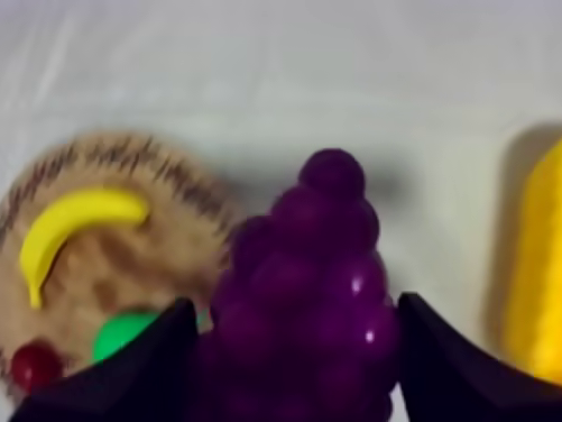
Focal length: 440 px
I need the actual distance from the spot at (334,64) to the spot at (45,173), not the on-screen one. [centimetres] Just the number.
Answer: 28.2
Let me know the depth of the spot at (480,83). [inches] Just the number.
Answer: 13.0
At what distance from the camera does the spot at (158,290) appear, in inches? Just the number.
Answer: 13.4
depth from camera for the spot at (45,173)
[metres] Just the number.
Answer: 0.370
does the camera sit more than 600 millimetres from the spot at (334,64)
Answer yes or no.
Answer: No
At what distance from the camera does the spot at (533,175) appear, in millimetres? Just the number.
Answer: 300
